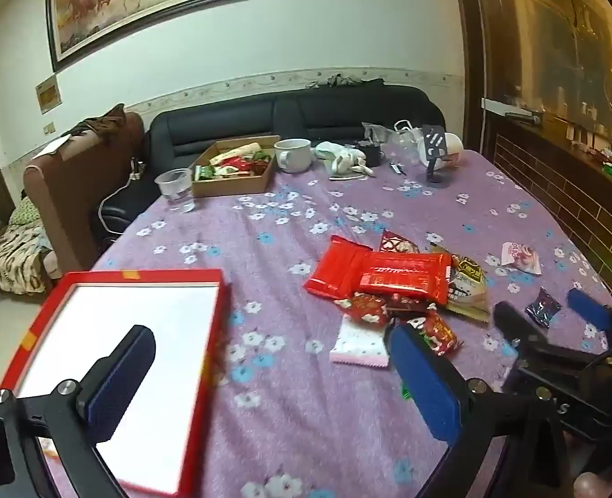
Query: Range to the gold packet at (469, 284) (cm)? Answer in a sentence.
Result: The gold packet at (469, 284) has a depth from the camera of 27.0 cm.
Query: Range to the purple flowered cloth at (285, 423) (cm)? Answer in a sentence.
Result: The purple flowered cloth at (285, 423) has a depth from the camera of 20.0 cm.
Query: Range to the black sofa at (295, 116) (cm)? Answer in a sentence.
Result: The black sofa at (295, 116) has a depth from the camera of 143.0 cm.
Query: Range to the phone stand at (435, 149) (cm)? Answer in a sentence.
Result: The phone stand at (435, 149) has a depth from the camera of 52.8 cm.
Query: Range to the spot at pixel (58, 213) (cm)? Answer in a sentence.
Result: The spot at pixel (58, 213) has a depth from the camera of 90.1 cm.
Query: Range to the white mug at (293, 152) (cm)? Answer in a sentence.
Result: The white mug at (293, 152) has a depth from the camera of 58.9 cm.
